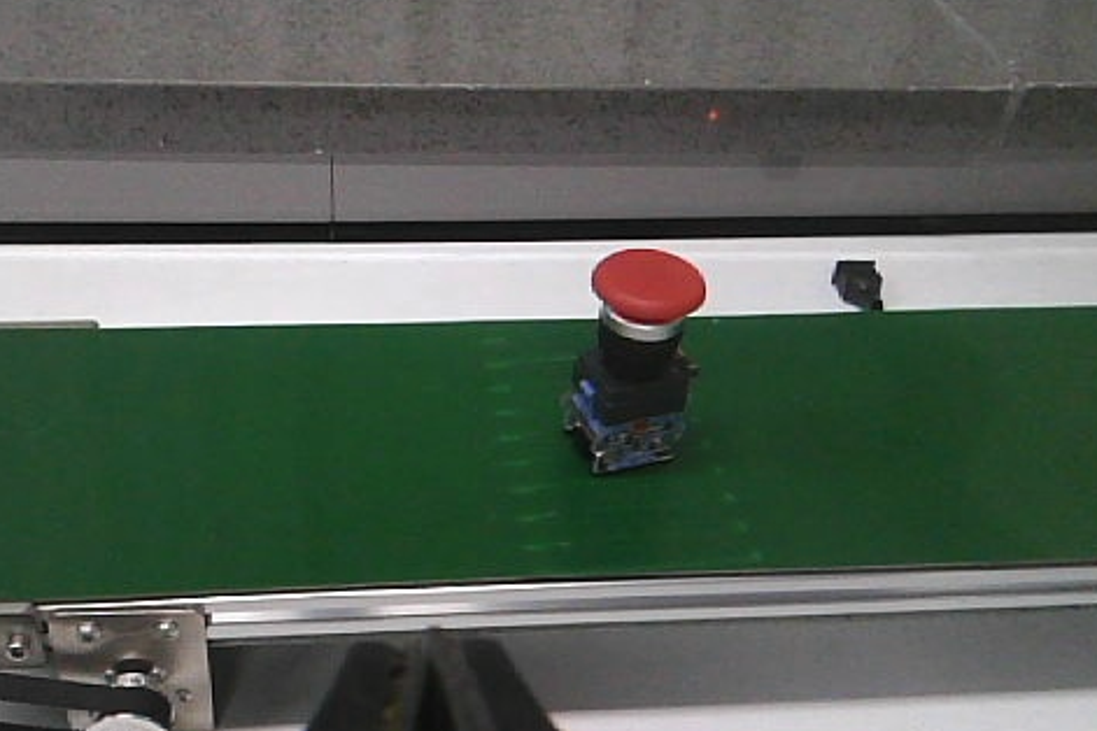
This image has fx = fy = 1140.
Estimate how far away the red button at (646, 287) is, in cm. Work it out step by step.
True size ≈ 3.7 cm
Edge pixels: (592, 287), (704, 287)
Size in the image = 704 - 592 = 112 px
Depth = focal length · true size / size in the image = 1140 · 3.7 / 112 = 37.7 cm
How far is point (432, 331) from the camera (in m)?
0.480
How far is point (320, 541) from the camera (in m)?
0.388
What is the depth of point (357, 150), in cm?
62.7
